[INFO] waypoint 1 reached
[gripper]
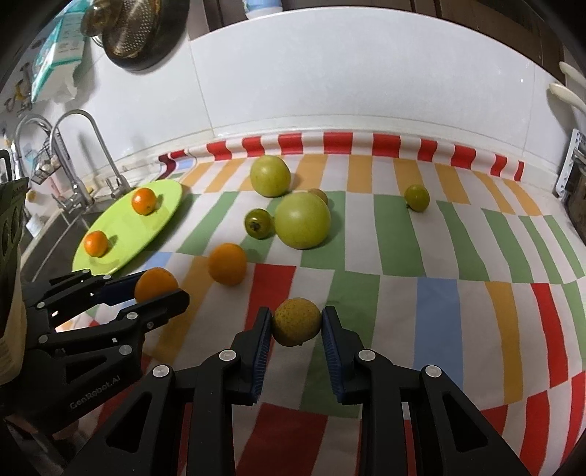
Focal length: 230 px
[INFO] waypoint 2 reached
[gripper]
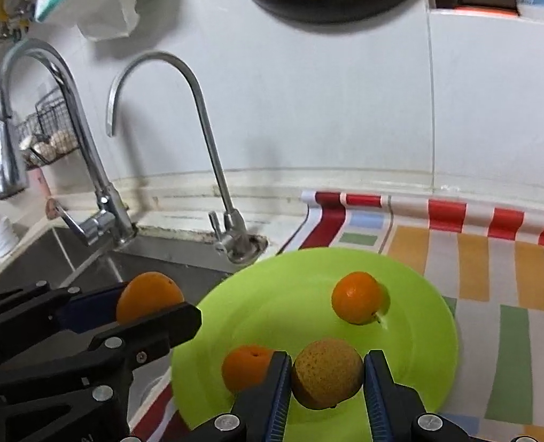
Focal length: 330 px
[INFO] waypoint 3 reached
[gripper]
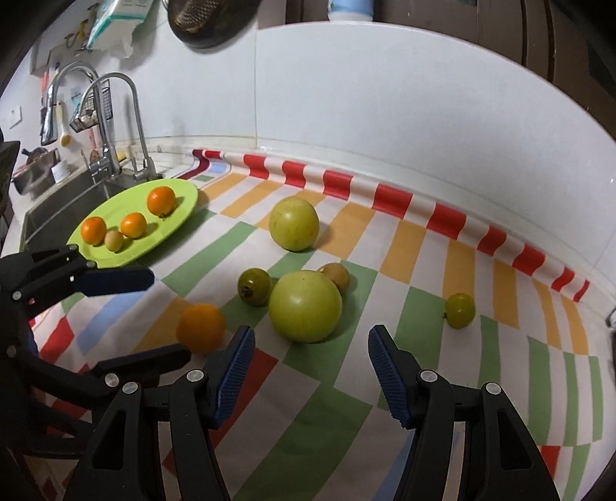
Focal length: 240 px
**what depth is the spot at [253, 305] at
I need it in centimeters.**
17.8 cm

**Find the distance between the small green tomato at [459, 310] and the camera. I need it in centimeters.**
16.2 cm

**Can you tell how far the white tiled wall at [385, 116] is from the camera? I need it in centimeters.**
23.5 cm

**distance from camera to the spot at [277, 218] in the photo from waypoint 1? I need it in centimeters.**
19.3 cm

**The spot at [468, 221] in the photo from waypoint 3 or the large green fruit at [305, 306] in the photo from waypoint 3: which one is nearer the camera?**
The large green fruit at [305, 306] in the photo from waypoint 3

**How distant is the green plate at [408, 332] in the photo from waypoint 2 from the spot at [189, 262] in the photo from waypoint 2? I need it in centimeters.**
30.6 cm

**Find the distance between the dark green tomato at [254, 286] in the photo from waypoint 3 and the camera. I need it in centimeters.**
16.9 cm

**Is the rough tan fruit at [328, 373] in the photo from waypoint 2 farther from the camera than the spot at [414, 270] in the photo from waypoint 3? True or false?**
False

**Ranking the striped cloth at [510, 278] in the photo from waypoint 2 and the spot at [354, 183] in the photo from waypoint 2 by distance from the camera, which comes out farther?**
The spot at [354, 183] in the photo from waypoint 2

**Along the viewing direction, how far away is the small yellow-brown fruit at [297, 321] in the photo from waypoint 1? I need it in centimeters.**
10.8 cm

